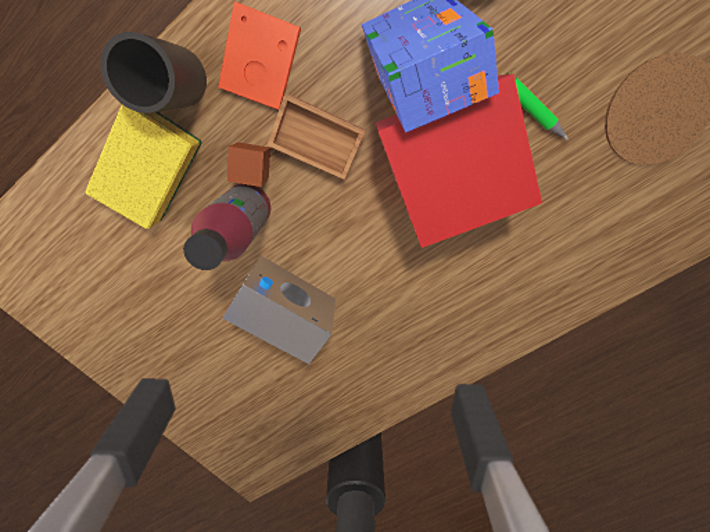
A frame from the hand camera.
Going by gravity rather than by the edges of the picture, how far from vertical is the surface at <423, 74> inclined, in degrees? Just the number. 66
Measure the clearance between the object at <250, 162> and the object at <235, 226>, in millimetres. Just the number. 7
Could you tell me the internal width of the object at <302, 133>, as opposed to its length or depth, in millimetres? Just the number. 41
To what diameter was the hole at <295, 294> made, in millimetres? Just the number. 37
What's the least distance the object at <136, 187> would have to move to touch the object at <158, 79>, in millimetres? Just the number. 12
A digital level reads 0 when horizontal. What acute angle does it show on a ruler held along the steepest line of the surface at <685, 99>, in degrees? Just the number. 0
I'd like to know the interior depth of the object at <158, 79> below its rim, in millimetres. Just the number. 68
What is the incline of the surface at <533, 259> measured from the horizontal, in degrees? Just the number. 0
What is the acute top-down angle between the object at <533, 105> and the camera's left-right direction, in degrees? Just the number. 38
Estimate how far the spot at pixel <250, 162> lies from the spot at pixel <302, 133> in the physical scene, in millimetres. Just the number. 60
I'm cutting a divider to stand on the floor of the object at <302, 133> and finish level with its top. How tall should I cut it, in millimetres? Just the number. 16
